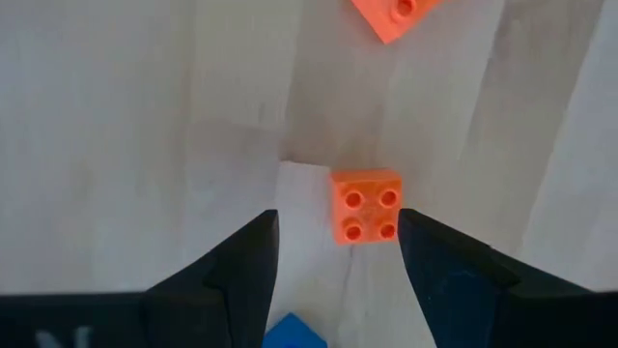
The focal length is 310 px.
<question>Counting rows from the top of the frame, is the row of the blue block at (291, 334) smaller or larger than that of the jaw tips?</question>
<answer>Larger</answer>
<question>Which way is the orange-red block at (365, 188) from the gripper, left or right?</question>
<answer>Right</answer>
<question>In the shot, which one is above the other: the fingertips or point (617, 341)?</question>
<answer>The fingertips</answer>
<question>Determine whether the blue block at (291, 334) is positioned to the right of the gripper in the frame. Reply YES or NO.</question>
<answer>NO</answer>
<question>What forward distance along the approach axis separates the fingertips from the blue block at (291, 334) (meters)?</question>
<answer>0.038 meters</answer>
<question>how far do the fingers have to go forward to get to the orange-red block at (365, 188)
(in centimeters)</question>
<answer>3.6 centimeters</answer>
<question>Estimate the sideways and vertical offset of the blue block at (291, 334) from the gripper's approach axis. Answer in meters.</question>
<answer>0.019 meters to the left; 0.092 meters down</answer>
